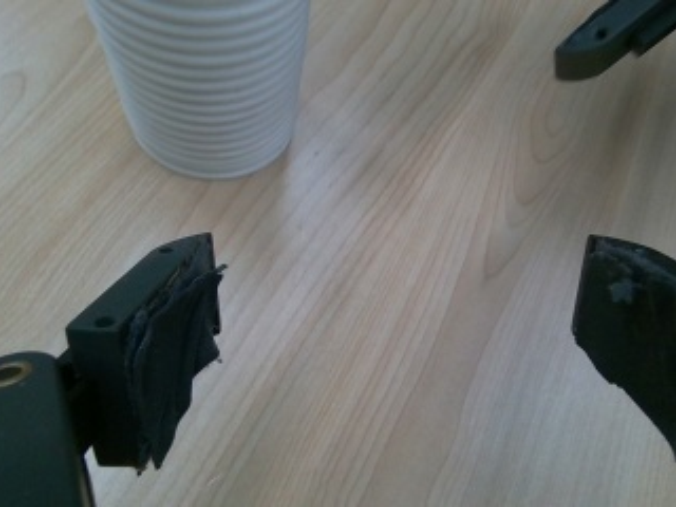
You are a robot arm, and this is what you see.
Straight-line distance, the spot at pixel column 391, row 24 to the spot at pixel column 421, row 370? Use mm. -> Approximately 189 mm.
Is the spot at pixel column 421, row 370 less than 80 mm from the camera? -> No
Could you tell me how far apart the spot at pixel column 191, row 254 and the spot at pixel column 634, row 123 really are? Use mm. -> Roughly 268 mm.
